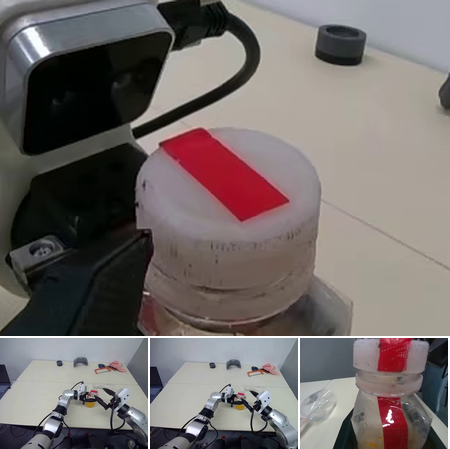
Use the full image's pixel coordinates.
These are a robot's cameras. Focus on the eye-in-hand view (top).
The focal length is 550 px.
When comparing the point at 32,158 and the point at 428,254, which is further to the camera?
the point at 428,254

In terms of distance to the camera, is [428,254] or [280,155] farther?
[428,254]

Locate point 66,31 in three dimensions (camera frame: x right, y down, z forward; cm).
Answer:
(-3.7, -3.2, 13.4)

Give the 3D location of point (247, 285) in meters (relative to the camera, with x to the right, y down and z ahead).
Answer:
(0.005, 0.025, 0.118)

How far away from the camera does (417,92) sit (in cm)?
64.4

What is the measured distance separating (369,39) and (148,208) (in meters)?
0.716

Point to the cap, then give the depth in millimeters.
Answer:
(227,212), 118 millimeters

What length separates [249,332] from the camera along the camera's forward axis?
12.5 centimetres

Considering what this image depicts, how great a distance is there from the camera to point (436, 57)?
71.5cm

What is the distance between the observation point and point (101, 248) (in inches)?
3.53

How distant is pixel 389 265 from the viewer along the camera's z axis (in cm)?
37.2

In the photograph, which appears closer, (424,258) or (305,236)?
(305,236)

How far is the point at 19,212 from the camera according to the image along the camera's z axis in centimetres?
18.0

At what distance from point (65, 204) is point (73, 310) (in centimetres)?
10.4

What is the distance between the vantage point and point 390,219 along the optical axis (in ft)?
1.377

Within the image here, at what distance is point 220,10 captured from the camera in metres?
0.191

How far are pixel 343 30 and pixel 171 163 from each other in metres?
0.656
